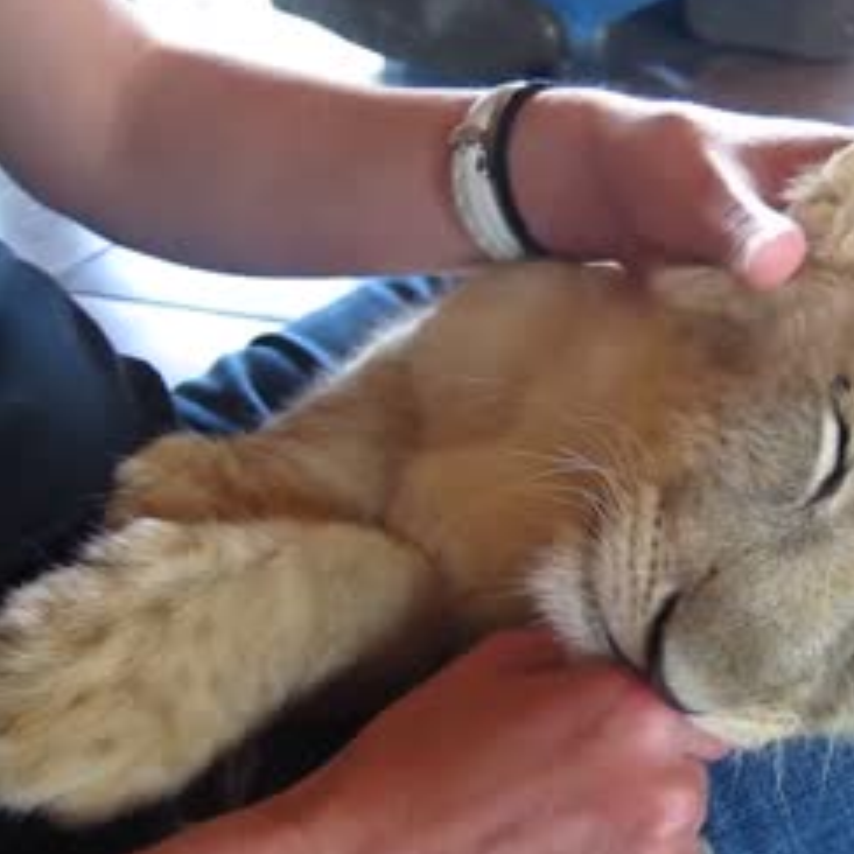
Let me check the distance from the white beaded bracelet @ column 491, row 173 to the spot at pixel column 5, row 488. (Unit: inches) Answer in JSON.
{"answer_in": 8.6}

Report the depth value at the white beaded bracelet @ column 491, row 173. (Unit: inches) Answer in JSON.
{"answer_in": 37.7}

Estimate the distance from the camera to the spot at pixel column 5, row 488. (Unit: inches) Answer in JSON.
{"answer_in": 33.2}

